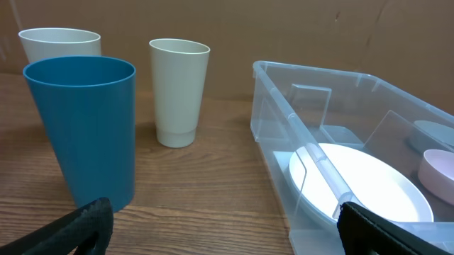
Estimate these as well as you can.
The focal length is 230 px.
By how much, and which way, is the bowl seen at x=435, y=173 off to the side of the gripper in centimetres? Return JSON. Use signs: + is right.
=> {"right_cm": 31.2}
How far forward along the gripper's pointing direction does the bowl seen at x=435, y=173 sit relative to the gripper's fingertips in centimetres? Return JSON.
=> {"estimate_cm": 20.7}
